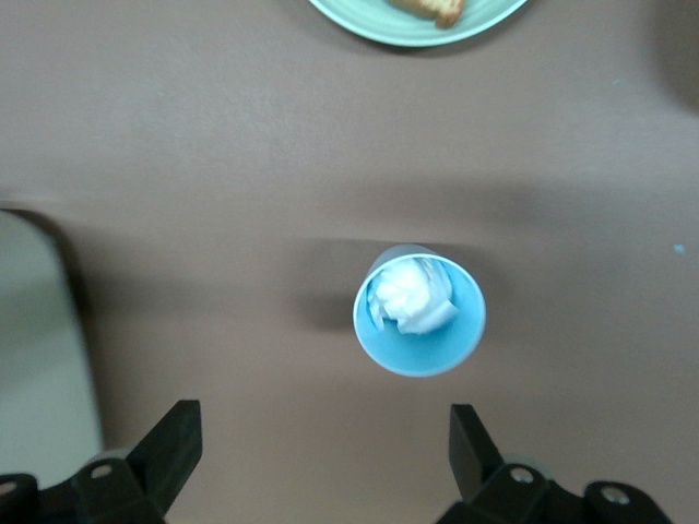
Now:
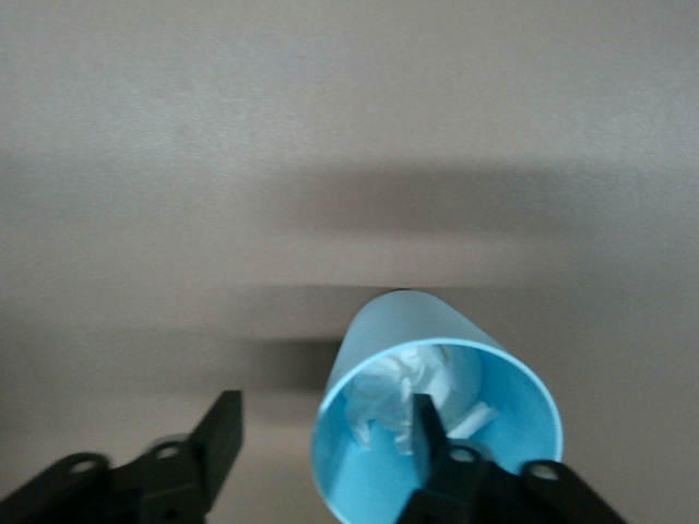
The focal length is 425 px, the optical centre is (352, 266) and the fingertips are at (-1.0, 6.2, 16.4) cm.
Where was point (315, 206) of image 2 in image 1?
[354, 190]
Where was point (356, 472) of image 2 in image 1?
[377, 340]
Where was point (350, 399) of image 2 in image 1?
[372, 301]
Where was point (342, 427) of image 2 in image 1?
[369, 317]
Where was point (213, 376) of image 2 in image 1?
[284, 296]
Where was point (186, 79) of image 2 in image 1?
[280, 110]
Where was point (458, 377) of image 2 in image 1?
[435, 288]
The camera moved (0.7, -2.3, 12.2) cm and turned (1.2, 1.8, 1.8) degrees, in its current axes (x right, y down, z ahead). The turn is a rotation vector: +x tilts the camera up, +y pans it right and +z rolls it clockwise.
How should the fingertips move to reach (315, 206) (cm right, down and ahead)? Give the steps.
Match in image 1: (354, 190)
Lens distortion: small
Without the rotation = (354, 190) rotated by (-1.2, -1.8, -1.8) degrees = (338, 199)
Shift in x = 338 - 315 = 23 px
Pixels from centre = 338 - 352 = -14 px
Depth = (focal length * move right - pixels from centre * move ahead) / shift = (425 * 0.7 - (-14) * 12.2) / 23 = (297.5 - (-170.8)) / 23 = 468.3 / 23 = 20.4 cm
Right of the camera = (x - centre x) * depth / focal length = (315 - 352) * 20.4 / 425 = -1.8 cm
Down from the camera = (y - centre y) * depth / focal length = (206 - 266) * 20.4 / 425 = -2.9 cm
From the fingertips = (right, down, depth) - fingertips = (-1.8, -2.9, 20.4) - (-1.0, 6.2, 16.4) = (-0.8, -9.1, 4.0) cm
Would closing now pinch that exact spot? no
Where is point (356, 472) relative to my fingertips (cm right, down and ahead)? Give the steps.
Match in image 1: (377, 340)
Lens distortion: small
Without the rotation = (377, 340) rotated by (-1.2, -1.8, -1.8) degrees = (366, 348)
Shift in y = 348 - 472 = -124 px
Pixels from centre = 348 - 266 = 82 px
Depth = (focal length * move down - pixels from centre * move ahead) / shift = (425 * (-2.3) - 82 * 12.2) / (-124) = (-977.5 - 1000.4) / (-124) = -1977.9 / (-124) = 16.0 cm
Right of the camera = (x - centre x) * depth / focal length = (356 - 352) * 16.0 / 425 = 0.2 cm
Down from the camera = (y - centre y) * depth / focal length = (472 - 266) * 16.0 / 425 = 7.8 cm
From the fingertips = (right, down, depth) - fingertips = (0.2, 7.8, 16.0) - (-1.0, 6.2, 16.4) = (1.2, 1.6, -0.4) cm
Would closing now pinch that exact spot? maybe
